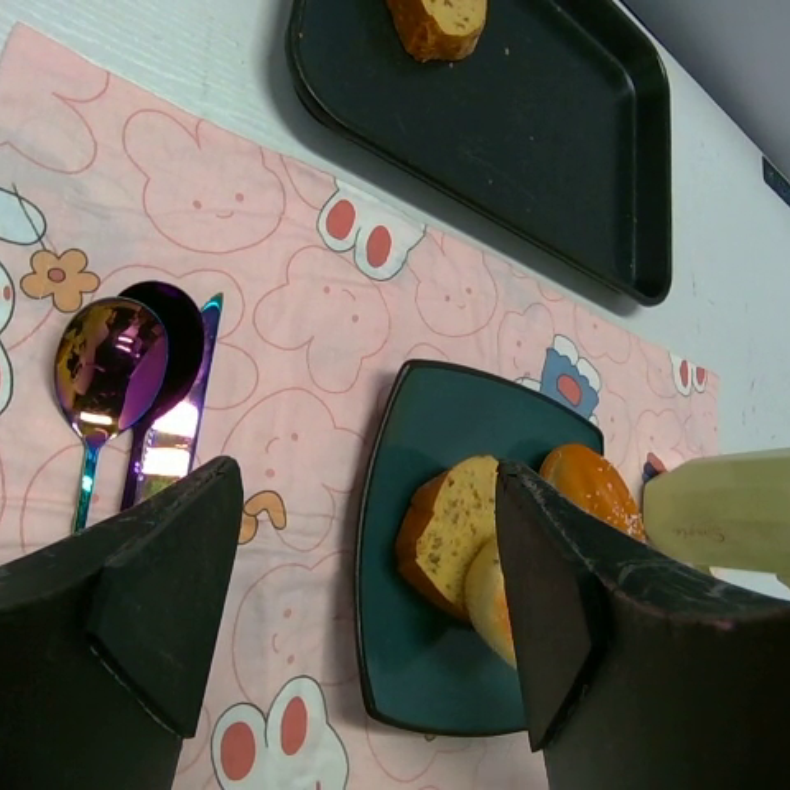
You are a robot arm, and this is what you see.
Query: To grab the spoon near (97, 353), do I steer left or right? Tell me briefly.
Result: Easy: left.
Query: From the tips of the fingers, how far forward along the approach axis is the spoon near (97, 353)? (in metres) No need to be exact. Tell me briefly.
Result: Approx. 0.07 m.
